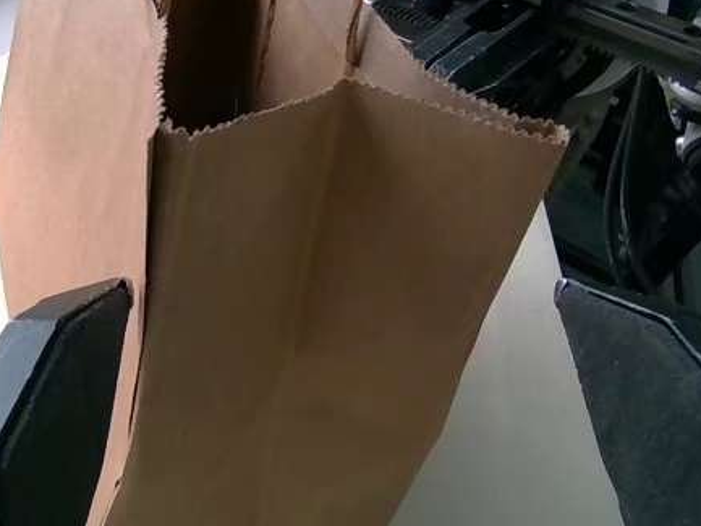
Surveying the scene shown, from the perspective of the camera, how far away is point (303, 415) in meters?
0.15

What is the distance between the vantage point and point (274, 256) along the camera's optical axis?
11.5cm

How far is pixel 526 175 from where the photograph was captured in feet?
0.35

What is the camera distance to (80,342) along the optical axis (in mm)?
77

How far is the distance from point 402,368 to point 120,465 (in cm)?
6.2

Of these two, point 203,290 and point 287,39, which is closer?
point 203,290

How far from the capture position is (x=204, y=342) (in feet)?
0.37

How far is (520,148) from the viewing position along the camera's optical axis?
0.343 ft

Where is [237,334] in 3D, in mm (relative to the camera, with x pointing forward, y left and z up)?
(118, 21, -13)

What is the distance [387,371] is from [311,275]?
3.2 cm

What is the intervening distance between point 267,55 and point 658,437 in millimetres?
131

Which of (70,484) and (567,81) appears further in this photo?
(567,81)

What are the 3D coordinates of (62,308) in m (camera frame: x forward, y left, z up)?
(0.080, 0.037, -0.006)

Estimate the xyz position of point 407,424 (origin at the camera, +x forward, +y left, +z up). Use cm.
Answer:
(15.7, -1.3, -3.9)

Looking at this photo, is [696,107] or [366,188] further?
[696,107]

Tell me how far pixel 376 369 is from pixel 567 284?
0.05 meters

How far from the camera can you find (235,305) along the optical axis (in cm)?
11.4

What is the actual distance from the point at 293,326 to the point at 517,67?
100 millimetres

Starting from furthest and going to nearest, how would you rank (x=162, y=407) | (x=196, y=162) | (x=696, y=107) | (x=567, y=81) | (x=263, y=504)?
(x=696, y=107) > (x=567, y=81) > (x=263, y=504) > (x=162, y=407) > (x=196, y=162)

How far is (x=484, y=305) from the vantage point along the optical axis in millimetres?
127

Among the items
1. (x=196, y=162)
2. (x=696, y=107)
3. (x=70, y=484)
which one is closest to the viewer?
(x=70, y=484)

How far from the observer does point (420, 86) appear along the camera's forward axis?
0.12m
